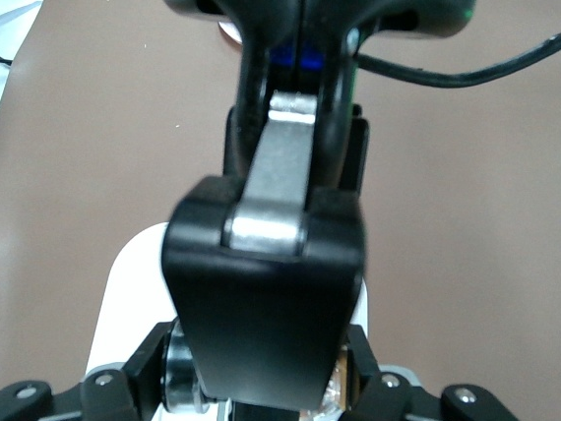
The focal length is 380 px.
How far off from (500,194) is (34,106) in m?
0.705

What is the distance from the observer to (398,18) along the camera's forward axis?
0.097 meters

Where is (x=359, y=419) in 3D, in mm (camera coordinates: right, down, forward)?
(19, 49, 89)

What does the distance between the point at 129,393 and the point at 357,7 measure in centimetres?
11.8

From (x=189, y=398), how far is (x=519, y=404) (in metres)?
0.463

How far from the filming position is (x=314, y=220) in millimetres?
87

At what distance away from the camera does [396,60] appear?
596 mm

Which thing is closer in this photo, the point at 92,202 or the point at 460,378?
the point at 460,378

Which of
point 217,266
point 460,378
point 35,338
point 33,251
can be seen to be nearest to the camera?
point 217,266

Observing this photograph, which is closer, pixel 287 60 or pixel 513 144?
pixel 287 60

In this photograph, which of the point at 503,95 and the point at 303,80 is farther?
the point at 503,95

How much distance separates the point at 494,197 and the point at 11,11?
84.3 cm

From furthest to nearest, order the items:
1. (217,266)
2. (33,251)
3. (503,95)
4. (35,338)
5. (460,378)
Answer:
(503,95) > (33,251) > (35,338) > (460,378) > (217,266)

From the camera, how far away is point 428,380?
44.9cm

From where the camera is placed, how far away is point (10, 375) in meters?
0.466

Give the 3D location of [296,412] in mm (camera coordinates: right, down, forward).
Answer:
(6, 80, 150)

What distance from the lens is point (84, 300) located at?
493 mm

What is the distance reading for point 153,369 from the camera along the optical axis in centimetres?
13.1

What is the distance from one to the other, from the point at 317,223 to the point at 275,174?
0.016 metres

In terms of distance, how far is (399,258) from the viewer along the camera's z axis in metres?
0.496

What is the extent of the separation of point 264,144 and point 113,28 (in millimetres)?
682

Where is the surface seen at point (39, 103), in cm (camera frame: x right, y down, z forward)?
(-37.7, -16.8, 59.4)

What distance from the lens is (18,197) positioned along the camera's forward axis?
0.544 meters
